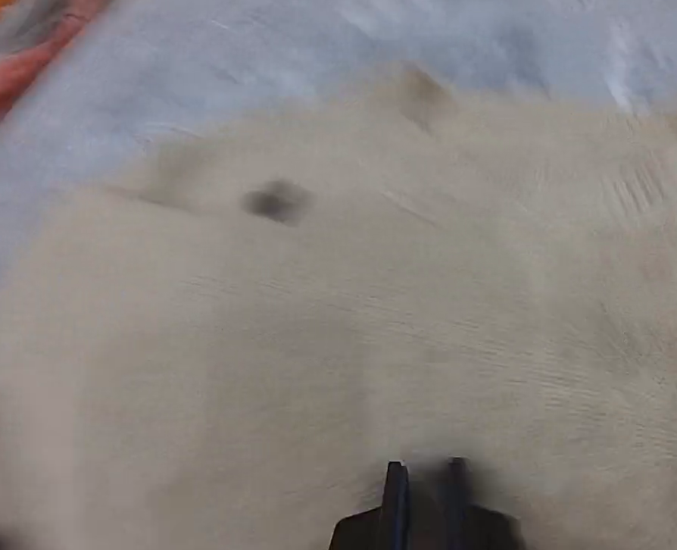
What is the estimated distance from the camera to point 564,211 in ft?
0.567

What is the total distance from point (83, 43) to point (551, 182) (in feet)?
3.075

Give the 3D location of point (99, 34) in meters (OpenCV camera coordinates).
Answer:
(-0.475, -0.477, 0.735)

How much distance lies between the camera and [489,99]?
0.764 ft

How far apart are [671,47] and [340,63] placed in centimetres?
22.2

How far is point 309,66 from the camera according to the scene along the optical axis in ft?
1.034

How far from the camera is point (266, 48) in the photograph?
0.363m

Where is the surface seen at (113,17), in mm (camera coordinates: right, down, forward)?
(-490, -554, 796)

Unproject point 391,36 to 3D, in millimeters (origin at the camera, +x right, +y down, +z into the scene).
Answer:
(30, -174, 308)

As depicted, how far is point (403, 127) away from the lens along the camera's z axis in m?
0.238

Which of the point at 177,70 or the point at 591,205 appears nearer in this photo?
the point at 591,205

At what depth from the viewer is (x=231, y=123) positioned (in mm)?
300

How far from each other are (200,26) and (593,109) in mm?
446

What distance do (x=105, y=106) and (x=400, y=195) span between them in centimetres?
39.0

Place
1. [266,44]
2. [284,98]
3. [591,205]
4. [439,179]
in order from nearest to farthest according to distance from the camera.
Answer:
1. [591,205]
2. [439,179]
3. [284,98]
4. [266,44]

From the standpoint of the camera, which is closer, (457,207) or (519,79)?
(457,207)

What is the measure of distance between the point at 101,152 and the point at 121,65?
226 mm

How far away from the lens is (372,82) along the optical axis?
0.904 ft

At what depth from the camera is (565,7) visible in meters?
0.281

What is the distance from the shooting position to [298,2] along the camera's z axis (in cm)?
41.5

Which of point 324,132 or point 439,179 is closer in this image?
point 439,179

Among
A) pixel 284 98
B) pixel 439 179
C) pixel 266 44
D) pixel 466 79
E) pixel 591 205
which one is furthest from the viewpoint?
pixel 266 44

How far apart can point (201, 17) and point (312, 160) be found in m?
0.400
